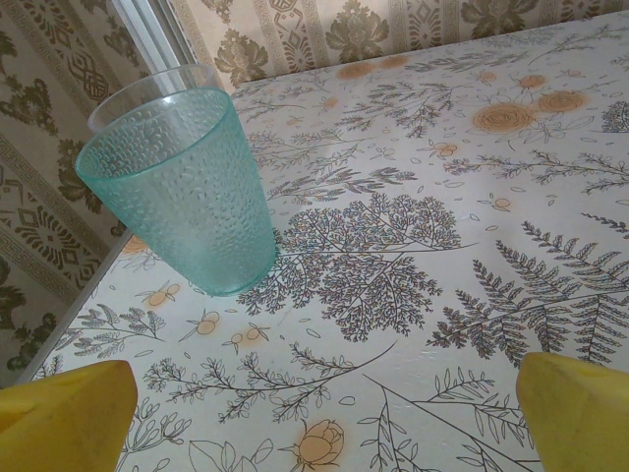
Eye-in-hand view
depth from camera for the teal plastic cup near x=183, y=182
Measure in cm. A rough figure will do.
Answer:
I'd estimate 16 centimeters.
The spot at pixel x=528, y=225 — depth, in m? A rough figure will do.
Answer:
Somewhere near 0.21 meters.
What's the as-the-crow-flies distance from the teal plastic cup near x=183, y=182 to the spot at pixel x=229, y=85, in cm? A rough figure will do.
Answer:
Roughly 37 centimeters in a straight line.
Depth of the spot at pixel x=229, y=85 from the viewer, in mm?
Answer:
That's 484 millimeters.
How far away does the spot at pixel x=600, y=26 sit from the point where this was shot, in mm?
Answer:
About 341 millimeters.
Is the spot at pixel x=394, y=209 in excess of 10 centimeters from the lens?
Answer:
yes
